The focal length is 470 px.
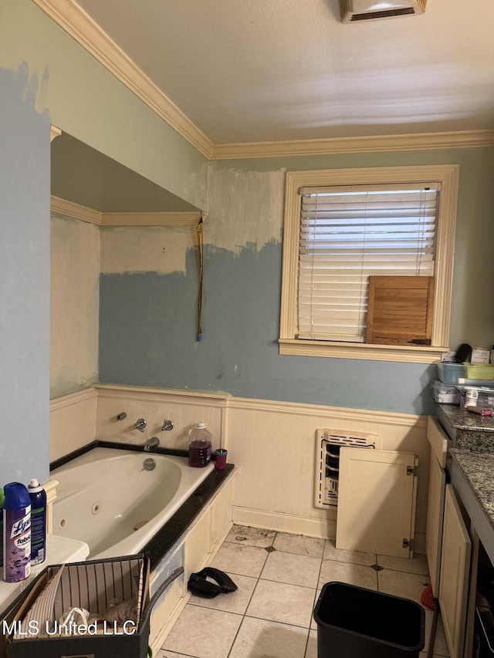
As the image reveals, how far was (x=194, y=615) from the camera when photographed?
2104 mm

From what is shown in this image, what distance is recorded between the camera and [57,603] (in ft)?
4.36

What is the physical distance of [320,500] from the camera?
2795 mm

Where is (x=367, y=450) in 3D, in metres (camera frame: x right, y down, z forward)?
(0.68, 0.70, 2.65)

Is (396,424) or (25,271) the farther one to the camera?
(396,424)

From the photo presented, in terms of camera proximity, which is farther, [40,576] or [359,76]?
[359,76]

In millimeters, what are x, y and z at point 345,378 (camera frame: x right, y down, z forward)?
(579, 290, 2736)

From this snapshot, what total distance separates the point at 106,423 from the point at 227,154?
6.23 ft

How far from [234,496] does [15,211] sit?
7.21 feet

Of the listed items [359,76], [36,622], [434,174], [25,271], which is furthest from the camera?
[434,174]

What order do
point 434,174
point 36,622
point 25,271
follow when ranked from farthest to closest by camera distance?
point 434,174, point 25,271, point 36,622

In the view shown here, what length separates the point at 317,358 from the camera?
2.77m

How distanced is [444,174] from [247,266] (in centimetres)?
121

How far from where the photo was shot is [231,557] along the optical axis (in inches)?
101

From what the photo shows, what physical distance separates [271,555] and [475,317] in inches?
68.3

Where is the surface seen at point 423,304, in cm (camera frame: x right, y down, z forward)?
(98, -14, 258)

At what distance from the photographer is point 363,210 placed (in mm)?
2666

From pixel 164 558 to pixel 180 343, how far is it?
4.53 feet

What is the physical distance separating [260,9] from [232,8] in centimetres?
9

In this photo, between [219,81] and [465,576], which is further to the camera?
[219,81]

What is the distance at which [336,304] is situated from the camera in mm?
2730

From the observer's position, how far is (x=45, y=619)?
1.24 m

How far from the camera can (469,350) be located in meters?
2.52
